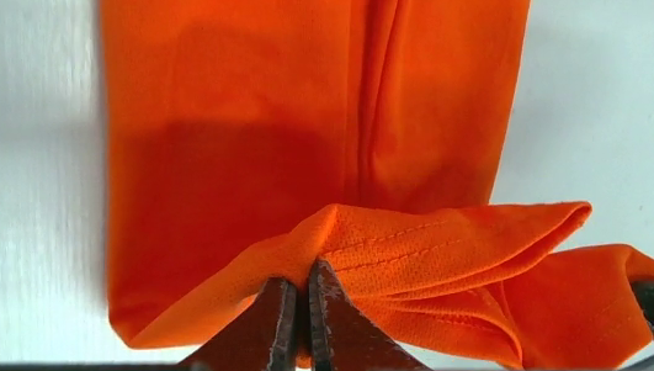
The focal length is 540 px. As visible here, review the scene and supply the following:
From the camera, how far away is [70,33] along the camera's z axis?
18.6cm

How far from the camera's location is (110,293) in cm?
21.7

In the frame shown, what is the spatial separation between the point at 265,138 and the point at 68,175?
8.1 centimetres

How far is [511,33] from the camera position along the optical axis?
291 millimetres

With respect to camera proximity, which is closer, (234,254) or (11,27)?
(11,27)

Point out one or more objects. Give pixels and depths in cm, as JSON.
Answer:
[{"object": "shirt", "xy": [278, 54], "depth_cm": 22.5}]

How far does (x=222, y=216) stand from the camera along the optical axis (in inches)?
9.10

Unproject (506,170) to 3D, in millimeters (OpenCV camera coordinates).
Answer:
(113, -9, 340)

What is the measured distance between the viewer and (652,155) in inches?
17.45

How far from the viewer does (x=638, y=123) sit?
415mm

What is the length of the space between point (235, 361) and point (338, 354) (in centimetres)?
1.5

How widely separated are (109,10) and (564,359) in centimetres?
22.1

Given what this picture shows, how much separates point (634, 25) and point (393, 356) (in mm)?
380

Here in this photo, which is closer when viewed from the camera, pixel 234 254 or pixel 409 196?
pixel 234 254

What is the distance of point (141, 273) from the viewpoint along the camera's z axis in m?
0.220

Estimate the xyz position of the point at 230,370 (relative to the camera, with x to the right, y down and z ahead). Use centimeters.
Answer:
(-1.4, 2.6, 7.2)

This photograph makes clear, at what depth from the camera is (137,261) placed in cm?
21.8

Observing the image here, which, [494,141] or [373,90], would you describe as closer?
[373,90]
